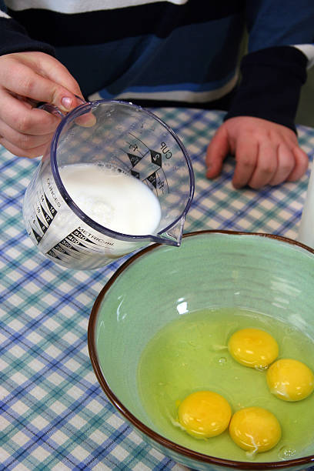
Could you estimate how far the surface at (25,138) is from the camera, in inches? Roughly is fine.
26 in
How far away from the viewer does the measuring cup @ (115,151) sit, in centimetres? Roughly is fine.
61 cm
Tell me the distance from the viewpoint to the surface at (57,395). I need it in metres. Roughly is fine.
0.60 m
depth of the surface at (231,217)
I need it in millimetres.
741 mm
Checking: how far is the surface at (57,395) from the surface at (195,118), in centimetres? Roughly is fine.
36 cm
